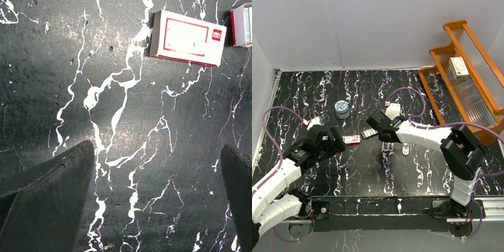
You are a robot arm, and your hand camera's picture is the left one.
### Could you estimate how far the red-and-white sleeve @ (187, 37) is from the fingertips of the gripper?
About 11.4 cm.

